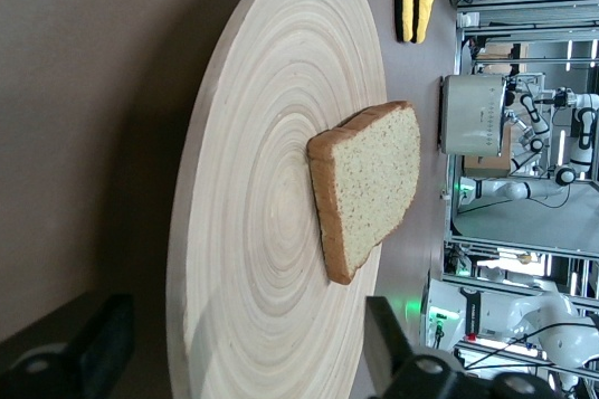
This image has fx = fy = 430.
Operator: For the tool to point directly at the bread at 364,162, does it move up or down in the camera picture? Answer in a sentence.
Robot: To face the bread at 364,162 head-on, the arm should shift in its camera frame up.
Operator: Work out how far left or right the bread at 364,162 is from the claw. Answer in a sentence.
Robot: The sideways correction needed to align the end effector with the bread at 364,162 is 3.0 inches right.
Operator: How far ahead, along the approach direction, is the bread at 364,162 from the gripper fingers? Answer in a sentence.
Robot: Ignoring sideways offset, the bread at 364,162 is ahead of the fingertips along the gripper's axis by 6.5 inches.
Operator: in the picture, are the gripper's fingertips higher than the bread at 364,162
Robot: No.
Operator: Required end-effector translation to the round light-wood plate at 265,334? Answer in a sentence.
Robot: The three-part move needed to put the fingertips on the round light-wood plate is 0.1 inches right, 2.0 inches down and 2.9 inches forward.
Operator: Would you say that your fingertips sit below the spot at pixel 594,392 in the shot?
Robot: No.
